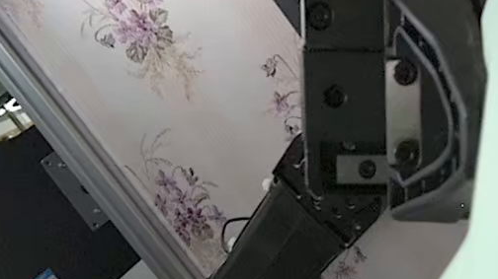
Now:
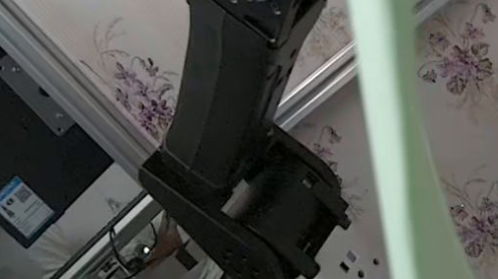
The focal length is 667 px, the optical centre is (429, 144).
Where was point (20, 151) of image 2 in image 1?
[55, 244]
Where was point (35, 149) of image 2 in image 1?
[69, 242]
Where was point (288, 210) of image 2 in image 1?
out of view
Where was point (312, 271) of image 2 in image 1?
out of view
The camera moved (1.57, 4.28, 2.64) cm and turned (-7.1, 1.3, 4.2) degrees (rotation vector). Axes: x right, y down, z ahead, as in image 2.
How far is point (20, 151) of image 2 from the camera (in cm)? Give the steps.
Match in image 1: (55, 244)
Lens distortion: small, but non-square pixels can throw off triangulation
Estimated depth ≈ 87.0 cm
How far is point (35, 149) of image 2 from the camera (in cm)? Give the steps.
Match in image 1: (69, 242)
Lens distortion: small, but non-square pixels can throw off triangulation
Estimated depth ≈ 88.1 cm
